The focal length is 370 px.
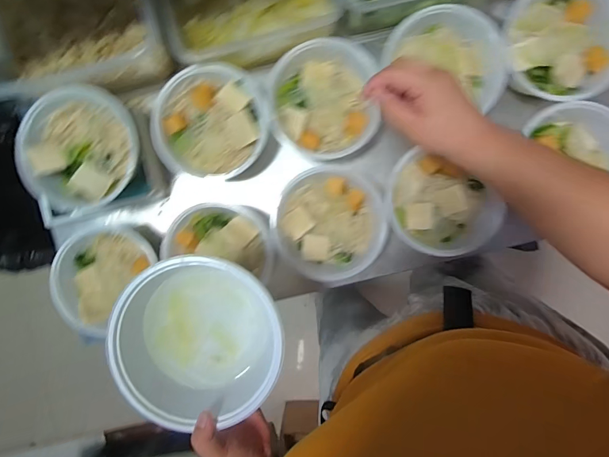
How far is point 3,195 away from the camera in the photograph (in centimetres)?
91.6

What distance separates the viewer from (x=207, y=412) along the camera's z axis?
0.38m

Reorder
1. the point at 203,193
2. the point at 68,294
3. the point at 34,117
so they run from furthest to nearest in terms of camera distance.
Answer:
the point at 203,193
the point at 68,294
the point at 34,117

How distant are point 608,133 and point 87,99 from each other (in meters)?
0.74

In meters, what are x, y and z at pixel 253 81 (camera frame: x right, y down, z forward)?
(-0.073, -0.209, 0.524)

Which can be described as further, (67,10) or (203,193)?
(203,193)

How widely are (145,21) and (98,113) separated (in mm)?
143

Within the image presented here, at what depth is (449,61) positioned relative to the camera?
0.55 meters

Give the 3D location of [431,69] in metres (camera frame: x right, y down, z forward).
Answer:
(0.122, -0.153, 0.362)

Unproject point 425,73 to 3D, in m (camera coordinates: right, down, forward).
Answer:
(0.116, -0.149, 0.362)

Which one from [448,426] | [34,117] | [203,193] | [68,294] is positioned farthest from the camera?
[203,193]

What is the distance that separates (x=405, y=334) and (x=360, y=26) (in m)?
0.45

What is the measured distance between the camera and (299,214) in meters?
0.56

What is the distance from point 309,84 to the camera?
0.54m

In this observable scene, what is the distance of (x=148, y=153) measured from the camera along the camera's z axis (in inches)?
22.65

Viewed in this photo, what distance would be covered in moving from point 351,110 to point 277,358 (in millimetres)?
365

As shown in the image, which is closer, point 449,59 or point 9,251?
point 449,59

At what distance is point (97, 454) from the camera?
1.44 m

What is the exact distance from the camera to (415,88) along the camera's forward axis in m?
0.36

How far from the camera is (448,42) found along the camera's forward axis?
53.7 centimetres

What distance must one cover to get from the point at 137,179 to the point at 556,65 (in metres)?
0.64

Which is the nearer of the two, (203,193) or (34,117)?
(34,117)

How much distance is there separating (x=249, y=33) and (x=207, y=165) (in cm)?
20.3
